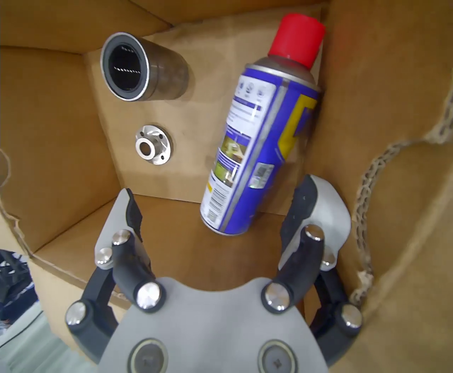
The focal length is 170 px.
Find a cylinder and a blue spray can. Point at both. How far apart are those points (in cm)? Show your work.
Cylinder: at (132, 75), depth ≈ 15.1 cm
Blue spray can: at (277, 92), depth ≈ 11.2 cm
Difference across the image ≈ 12.4 cm
Depth difference = 15.1 - 11.2 = 3.9 cm
Straight-line distance = √(difference across the image² + depth difference²) = √(12.4² + 3.9²) = 13.0 cm
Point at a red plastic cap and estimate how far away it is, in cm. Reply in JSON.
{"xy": [298, 39], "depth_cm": 10.7}
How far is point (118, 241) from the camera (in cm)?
7.9
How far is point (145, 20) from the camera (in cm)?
13.8
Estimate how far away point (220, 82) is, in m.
0.171
